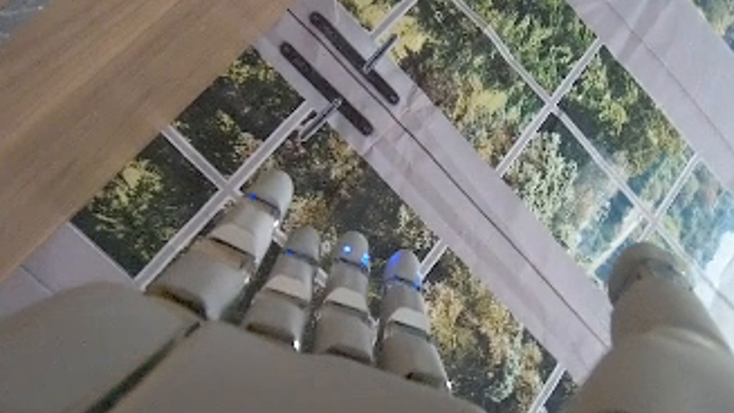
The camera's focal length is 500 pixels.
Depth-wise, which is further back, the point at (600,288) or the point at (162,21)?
The point at (600,288) is the farther one.
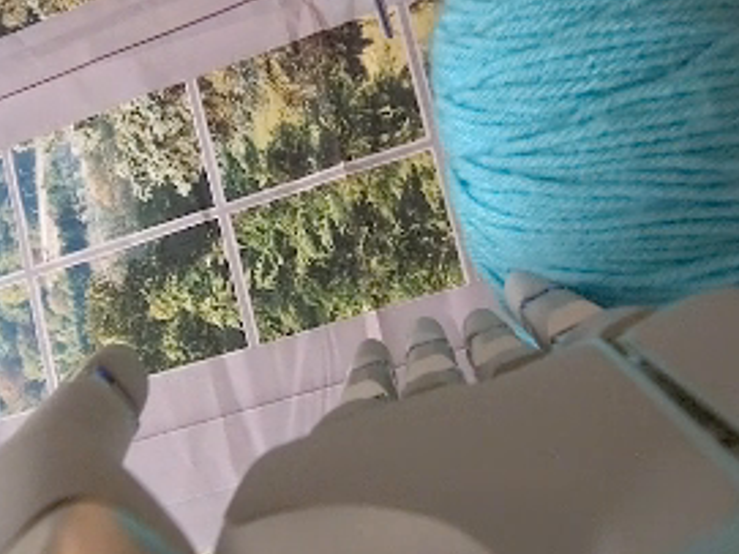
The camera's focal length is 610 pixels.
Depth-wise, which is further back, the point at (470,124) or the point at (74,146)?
The point at (74,146) is the farther one.
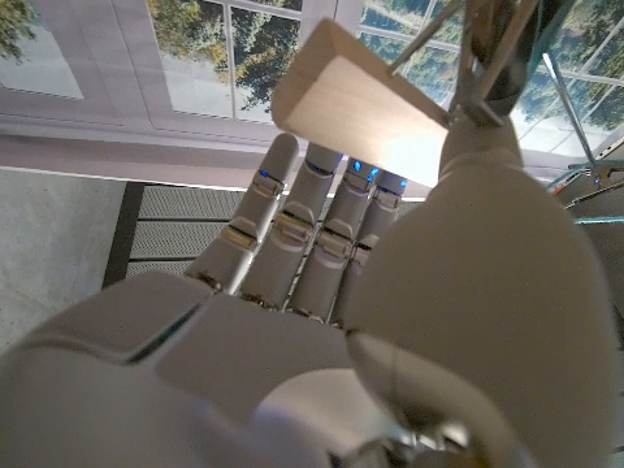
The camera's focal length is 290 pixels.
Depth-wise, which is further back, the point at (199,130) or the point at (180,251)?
The point at (180,251) is the farther one.
